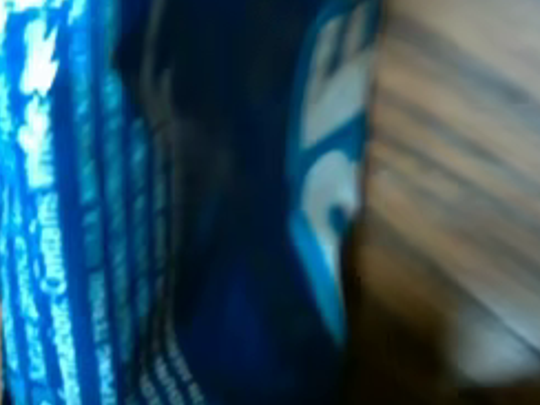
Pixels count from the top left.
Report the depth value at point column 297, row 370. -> about 8.6 cm
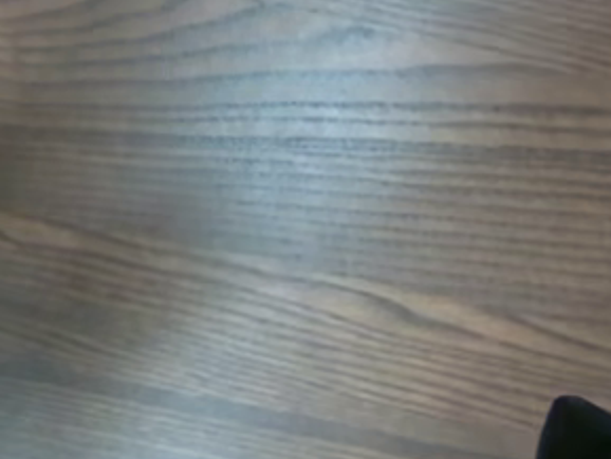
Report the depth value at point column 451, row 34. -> about 34.3 cm
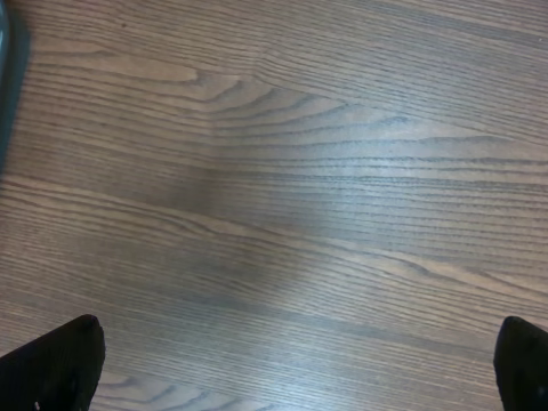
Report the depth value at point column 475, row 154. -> about 32.0 cm
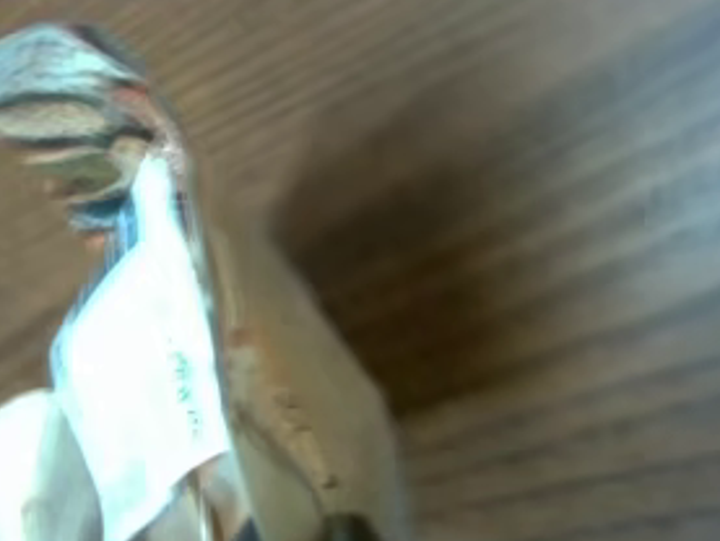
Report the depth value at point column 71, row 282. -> about 24.8 cm
